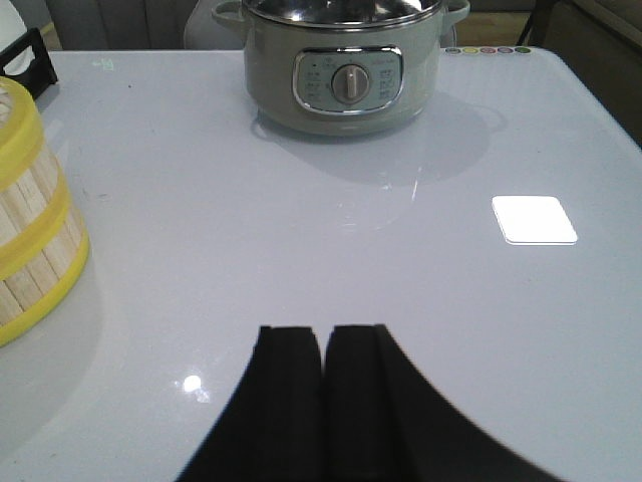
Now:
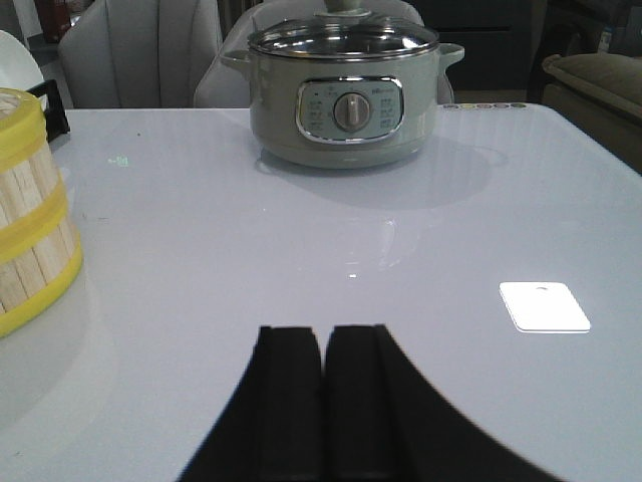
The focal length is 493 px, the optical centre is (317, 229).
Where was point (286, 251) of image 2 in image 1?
[285, 236]
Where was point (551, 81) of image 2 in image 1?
[560, 0]
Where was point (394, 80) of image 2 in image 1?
[394, 50]
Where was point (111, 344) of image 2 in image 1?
[126, 341]
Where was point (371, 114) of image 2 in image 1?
[370, 86]
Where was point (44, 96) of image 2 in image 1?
[29, 48]
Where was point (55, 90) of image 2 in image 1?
[39, 40]
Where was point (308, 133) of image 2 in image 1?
[305, 104]
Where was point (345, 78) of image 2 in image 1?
[344, 49]
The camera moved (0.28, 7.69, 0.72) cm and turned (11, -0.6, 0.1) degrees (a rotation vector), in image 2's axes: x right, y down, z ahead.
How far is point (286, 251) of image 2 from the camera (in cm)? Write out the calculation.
Same point in image 1: (285, 236)
Lens distortion: small
Without the rotation = (285, 236) rotated by (-11, 0.6, -0.1) degrees = (290, 332)
Disparity in y = 332 − 251 = 81 px
Pixels from centre = 332 − 229 = 103 px
Depth = (focal length × move down − pixels from centre × move ahead) ÷ disparity = (493 × 7.69 − 103 × 0.72) ÷ 81 = (3791.17 − 74.16) ÷ 81 = 3717.01 ÷ 81 = 45.9 cm
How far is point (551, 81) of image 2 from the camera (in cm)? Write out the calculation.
Same point in image 1: (560, 0)
Lens distortion: small
Without the rotation = (560, 0) rotated by (-11, 0.6, -0.1) degrees = (550, 106)
Disparity in y = 106 − 81 = 25 px
Pixels from centre = 106 − 229 = -123 px
Depth = (focal length × move down − pixels from centre × move ahead) ÷ disparity = (493 × 7.69 − (-123) × 0.72) ÷ 25 = (3791.17 − (-88.56)) ÷ 25 = 3879.73 ÷ 25 = 155.2 cm
